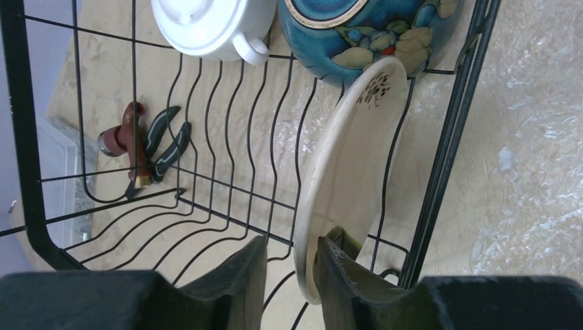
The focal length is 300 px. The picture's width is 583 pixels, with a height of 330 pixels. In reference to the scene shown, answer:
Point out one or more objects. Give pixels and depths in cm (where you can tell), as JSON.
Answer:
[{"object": "blue bowl", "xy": [358, 27], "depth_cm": 16.1}, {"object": "cream plate", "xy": [348, 178]}]

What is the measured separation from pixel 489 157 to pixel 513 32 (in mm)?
85

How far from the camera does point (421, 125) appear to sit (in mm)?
233

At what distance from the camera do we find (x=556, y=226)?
0.667ft

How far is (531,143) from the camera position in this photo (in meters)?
0.202

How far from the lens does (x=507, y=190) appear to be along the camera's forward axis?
213 millimetres

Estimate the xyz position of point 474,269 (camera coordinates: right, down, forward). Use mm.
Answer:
(140, 80, 233)

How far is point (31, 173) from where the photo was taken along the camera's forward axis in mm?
252

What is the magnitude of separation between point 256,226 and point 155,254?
20.1 centimetres

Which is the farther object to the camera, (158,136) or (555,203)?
(158,136)

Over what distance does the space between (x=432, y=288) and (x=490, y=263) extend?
9.41 inches

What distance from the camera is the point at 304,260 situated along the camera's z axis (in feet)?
0.431

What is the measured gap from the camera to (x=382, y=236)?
0.262m

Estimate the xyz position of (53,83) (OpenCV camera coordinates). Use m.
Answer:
(-0.417, -0.146, 0.504)

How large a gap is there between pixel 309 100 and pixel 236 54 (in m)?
0.075

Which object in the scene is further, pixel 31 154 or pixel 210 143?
pixel 210 143

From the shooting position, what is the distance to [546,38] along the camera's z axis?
189 millimetres

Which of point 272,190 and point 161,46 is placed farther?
point 161,46
